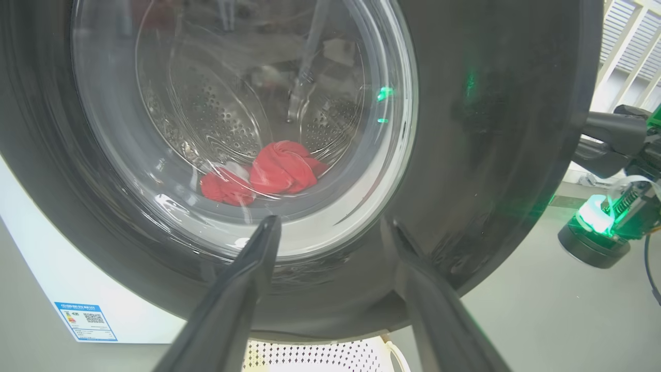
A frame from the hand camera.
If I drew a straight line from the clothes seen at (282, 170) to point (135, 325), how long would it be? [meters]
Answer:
0.370
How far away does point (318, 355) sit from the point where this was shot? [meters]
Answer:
0.480
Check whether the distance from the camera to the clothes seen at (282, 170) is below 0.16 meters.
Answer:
No
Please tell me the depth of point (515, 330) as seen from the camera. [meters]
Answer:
0.649
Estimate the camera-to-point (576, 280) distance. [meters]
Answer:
0.864
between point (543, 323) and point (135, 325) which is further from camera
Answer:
point (543, 323)
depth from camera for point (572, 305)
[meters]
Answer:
0.759
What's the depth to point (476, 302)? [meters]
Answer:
0.707
